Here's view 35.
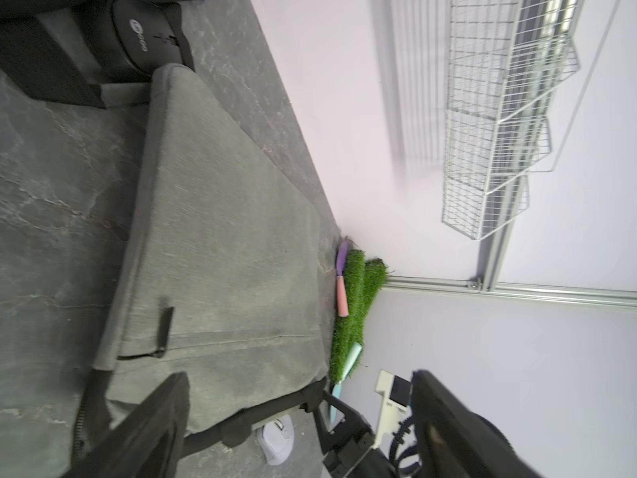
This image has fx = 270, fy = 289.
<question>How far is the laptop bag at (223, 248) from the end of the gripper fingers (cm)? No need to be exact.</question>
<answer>17</answer>
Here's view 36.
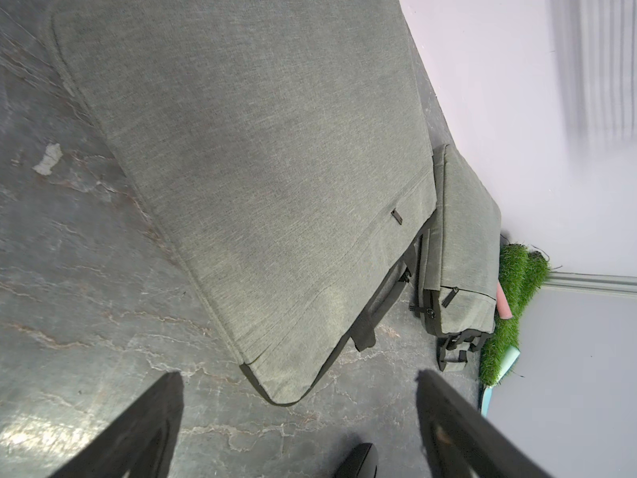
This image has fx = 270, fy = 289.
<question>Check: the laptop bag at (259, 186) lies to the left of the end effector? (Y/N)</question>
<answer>Y.</answer>
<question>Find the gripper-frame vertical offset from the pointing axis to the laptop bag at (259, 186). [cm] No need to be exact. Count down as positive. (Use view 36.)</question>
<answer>-3</answer>
